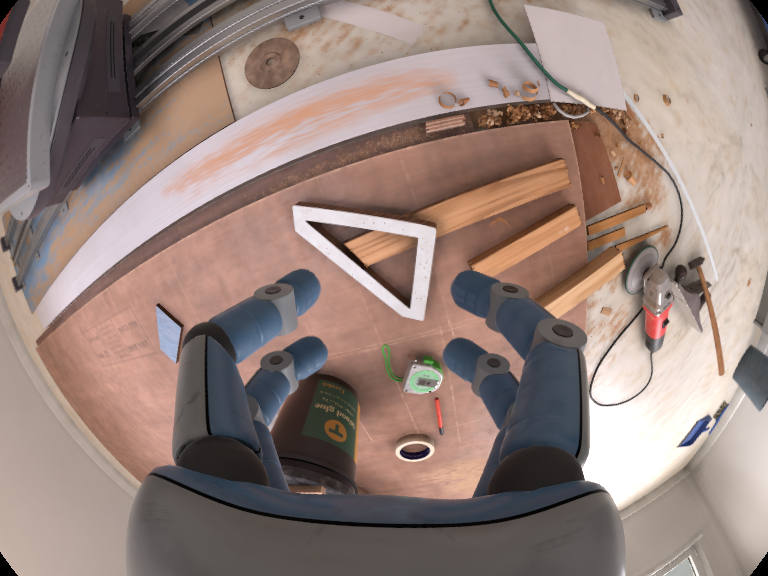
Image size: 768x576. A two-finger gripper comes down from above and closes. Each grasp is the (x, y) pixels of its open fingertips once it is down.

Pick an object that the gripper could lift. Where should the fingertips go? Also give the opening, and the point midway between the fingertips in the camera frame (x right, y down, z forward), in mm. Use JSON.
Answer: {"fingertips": [[400, 369], [445, 371]], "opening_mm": 88, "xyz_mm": [76, 159, 518]}

